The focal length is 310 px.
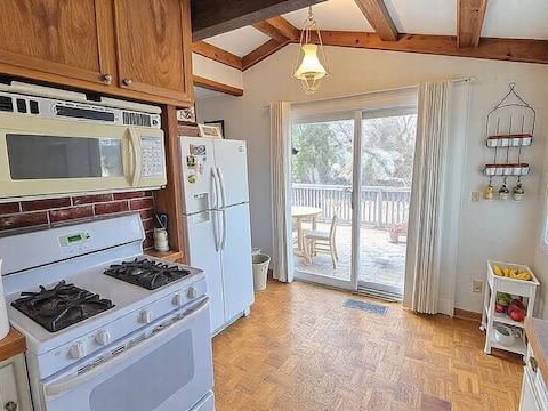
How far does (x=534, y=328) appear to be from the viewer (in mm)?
1117

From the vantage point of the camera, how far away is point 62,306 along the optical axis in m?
1.19

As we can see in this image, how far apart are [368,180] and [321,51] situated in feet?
4.56

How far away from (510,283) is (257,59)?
3192 millimetres

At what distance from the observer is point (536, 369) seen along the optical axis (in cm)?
109

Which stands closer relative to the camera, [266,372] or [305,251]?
[266,372]

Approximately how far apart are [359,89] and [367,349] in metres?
2.33

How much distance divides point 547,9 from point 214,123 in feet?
10.7

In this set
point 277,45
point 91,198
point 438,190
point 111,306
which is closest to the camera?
point 111,306

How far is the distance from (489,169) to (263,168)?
2.25m

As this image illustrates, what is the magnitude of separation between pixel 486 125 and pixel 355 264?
5.77 ft

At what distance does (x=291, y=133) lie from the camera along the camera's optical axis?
345 centimetres

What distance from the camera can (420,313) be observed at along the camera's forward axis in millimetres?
2848

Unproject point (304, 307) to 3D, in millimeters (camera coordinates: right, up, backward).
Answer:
(303, -1016, -3039)

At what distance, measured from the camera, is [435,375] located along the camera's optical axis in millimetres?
2064

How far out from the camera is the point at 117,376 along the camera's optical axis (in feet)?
3.81

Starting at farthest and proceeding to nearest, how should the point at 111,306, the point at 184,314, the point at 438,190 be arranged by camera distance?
the point at 438,190 > the point at 184,314 > the point at 111,306

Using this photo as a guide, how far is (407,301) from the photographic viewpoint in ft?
9.59

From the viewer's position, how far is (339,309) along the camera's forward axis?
2.98 metres

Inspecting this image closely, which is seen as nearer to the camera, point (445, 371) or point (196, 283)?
point (196, 283)

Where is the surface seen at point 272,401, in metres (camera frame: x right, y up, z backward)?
(-0.01, -1.21, -1.90)

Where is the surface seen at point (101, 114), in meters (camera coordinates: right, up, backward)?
(-0.83, 0.43, -1.47)

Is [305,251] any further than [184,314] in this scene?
Yes
